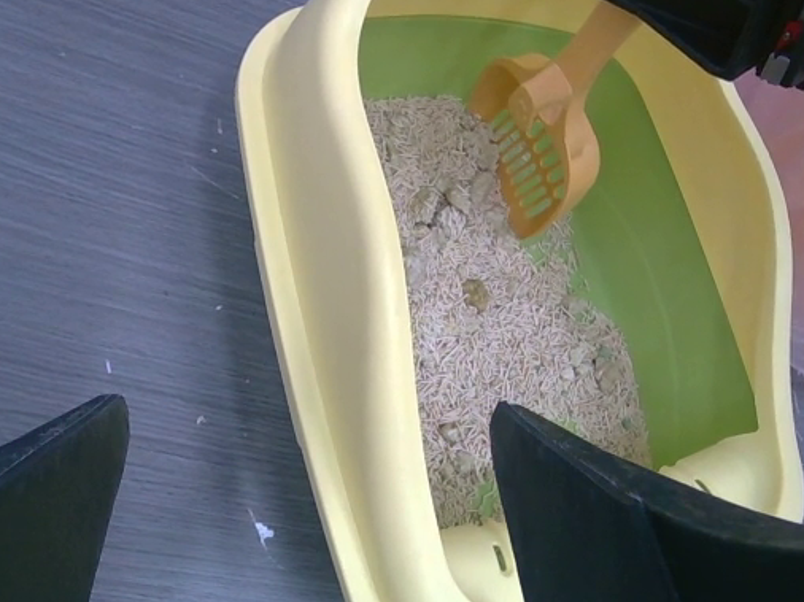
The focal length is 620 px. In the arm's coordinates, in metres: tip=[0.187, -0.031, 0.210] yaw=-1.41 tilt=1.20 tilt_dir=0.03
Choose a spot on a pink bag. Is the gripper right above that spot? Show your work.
Pink bag: at (787, 116)
Going straight down, the gripper lands at: (194, 474)
Offset right in the image ≈ 0.324 m
Offset up in the image ≈ 0.213 m
Image right, in the arm's axes = (cos(yaw), sin(yaw)) = (cos(-1.41), sin(-1.41)) = (0.160, -0.987)
Image up, in the arm's axes = (-sin(yaw), cos(yaw)) = (0.987, 0.160)
Move = offset right * image right + offset up * image up = 0.324 * (0.160, -0.987) + 0.213 * (0.987, 0.160) = (0.262, -0.286) m
Target = tip + move = (0.187, -0.031) + (0.262, -0.286) = (0.449, -0.317) m
Distance to move = sqrt(0.262^2 + (-0.286)^2) = 0.388 m
Lined up (within 0.02 m)? 0.388 >= 0.02, so no
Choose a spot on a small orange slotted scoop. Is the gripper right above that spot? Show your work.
Small orange slotted scoop: at (533, 96)
Going straight down, the gripper lands at: (194, 474)
Offset right in the image ≈ 0.158 m
Offset up in the image ≈ 0.202 m
Image right, in the arm's axes = (cos(yaw), sin(yaw)) = (cos(-1.41), sin(-1.41)) = (0.160, -0.987)
Image up, in the arm's axes = (-sin(yaw), cos(yaw)) = (0.987, 0.160)
Move = offset right * image right + offset up * image up = 0.158 * (0.160, -0.987) + 0.202 * (0.987, 0.160) = (0.225, -0.124) m
Target = tip + move = (0.187, -0.031) + (0.225, -0.124) = (0.412, -0.155) m
Distance to move = sqrt(0.225^2 + (-0.124)^2) = 0.257 m
Lined up (within 0.02 m)? 0.257 >= 0.02, so no
